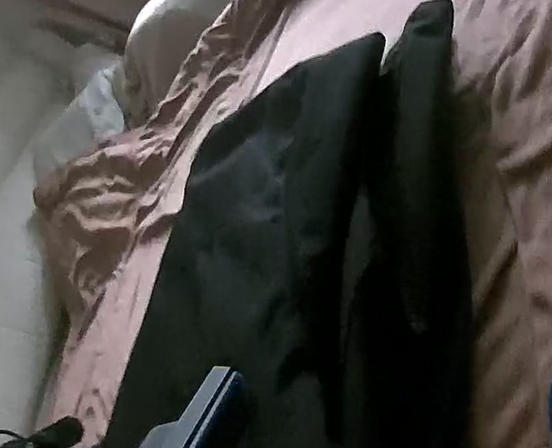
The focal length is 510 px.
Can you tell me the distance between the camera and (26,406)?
1.237 m

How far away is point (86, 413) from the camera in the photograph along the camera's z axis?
2.631 ft

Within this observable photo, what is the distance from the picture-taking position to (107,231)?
1.171 m

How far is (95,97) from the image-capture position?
153.8 cm

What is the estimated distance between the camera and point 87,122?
1.507 m
